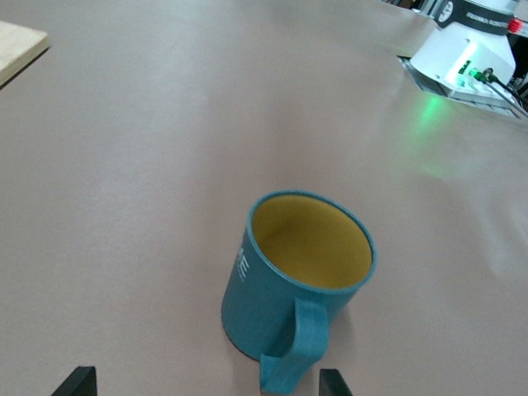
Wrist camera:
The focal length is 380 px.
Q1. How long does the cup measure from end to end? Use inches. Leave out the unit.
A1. 4.7

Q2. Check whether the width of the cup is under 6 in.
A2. yes

